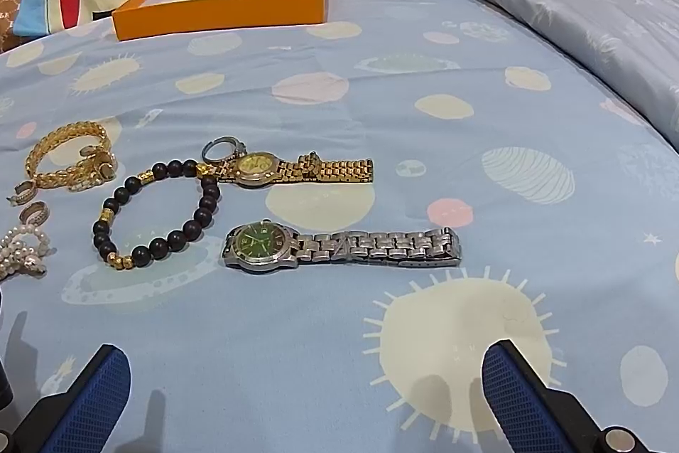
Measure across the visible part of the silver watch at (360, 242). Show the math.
Real size ≈ 9.3 cm
Endpoints: (223, 247), (458, 239)
Size in pixels = √((458 − 223)² + (247 − 239)²) = 235 px
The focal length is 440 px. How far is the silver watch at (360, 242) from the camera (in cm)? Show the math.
Distance from the camera = focal length × real size / size in pixels = 440 × 9.3 / 235 = 17.4 cm
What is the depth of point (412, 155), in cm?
21.5
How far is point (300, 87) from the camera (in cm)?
27.3
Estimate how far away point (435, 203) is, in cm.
18.8
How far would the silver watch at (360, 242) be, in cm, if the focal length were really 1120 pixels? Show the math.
Distance from the camera = focal length × real size / size in pixels = 1120 × 9.3 / 235 = 44.3 cm
